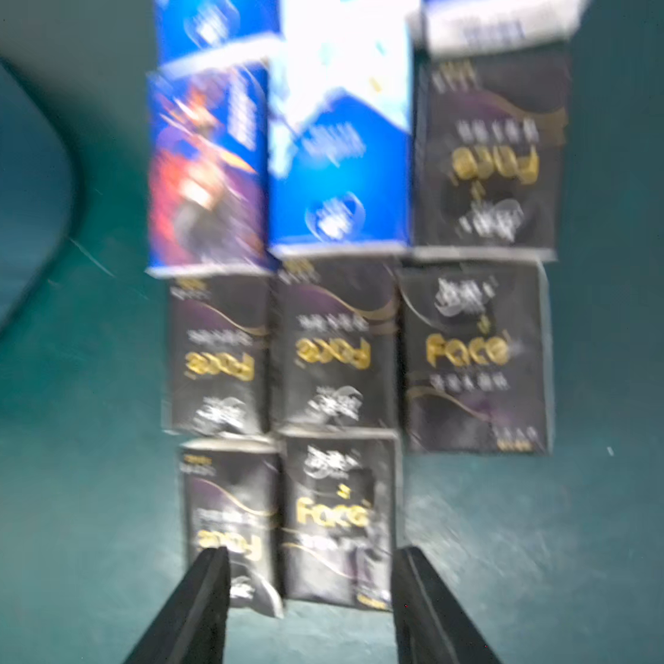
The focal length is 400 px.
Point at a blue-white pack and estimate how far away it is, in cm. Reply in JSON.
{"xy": [341, 63], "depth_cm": 14.8}
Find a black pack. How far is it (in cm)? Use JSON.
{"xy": [476, 310], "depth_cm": 14.0}
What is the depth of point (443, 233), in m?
0.144
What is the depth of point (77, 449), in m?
0.211
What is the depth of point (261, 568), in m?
0.160
